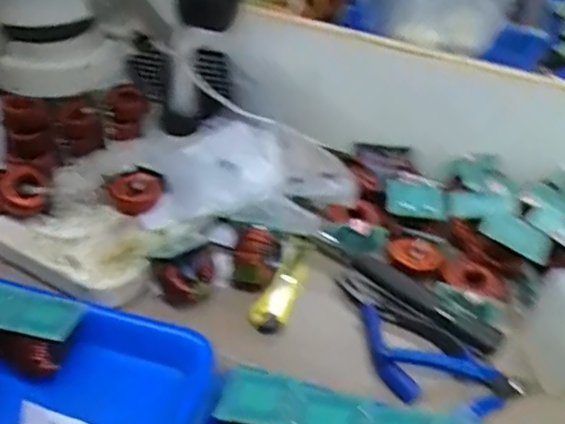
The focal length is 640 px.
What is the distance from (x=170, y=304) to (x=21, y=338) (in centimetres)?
13.6

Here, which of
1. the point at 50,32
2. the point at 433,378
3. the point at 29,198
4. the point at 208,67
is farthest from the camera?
the point at 208,67

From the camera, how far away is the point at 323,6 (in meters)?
0.890

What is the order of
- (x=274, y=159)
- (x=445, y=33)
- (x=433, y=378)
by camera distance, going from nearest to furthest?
(x=433, y=378) < (x=274, y=159) < (x=445, y=33)

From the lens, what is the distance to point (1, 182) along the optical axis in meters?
0.536

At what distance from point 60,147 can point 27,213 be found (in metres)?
0.104

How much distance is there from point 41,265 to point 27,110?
152mm

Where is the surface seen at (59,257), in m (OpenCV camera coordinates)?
(-0.185, 0.037, 0.517)

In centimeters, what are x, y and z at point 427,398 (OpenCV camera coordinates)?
(10.6, 13.7, 46.7)

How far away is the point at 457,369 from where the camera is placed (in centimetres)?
47.7

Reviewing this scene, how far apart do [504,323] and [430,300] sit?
2.47 inches

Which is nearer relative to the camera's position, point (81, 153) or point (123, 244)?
point (123, 244)

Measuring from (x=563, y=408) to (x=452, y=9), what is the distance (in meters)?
0.521

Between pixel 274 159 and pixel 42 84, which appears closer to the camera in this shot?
pixel 42 84

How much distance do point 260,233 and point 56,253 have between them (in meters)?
0.172

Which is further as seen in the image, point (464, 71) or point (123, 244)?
point (464, 71)

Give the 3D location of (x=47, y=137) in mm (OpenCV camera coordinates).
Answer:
(-225, -71, 603)

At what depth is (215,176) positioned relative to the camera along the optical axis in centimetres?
58.7

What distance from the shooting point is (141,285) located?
1.697ft

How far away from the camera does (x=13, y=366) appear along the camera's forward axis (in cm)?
43.9

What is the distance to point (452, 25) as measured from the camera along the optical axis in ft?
2.682

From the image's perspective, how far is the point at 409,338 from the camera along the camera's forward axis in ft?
1.693

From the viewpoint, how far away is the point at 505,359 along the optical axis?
494 mm
